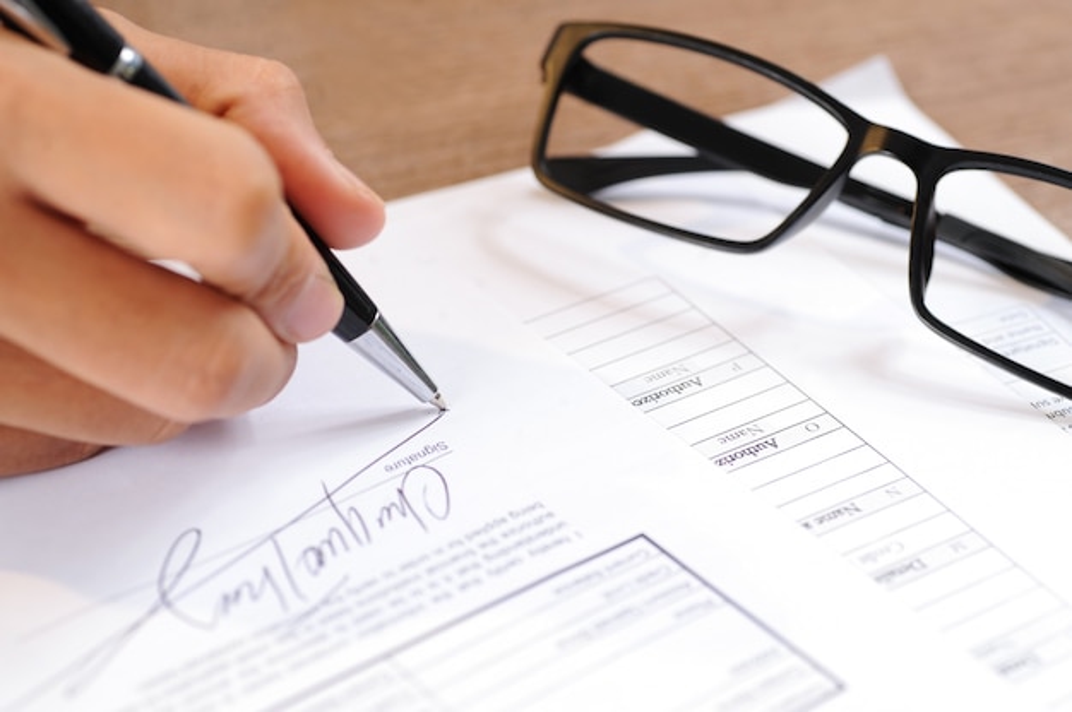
From the lens, the pen barrel near (350, 290) is about 29 cm away.
For the point at (7, 60) versus the point at (807, 332), the deeper object is the point at (807, 332).
The difference in camera distance, the glasses nose bridge near (893, 146) minus the point at (12, 606), is 7 cm.
Going straight from the point at (12, 606) to the glasses nose bridge near (893, 146) covers 17 cm.
In camera coordinates, the glasses lens near (685, 141) has a depth of 37 cm.
The point at (665, 454) is at a depth of 30 cm.
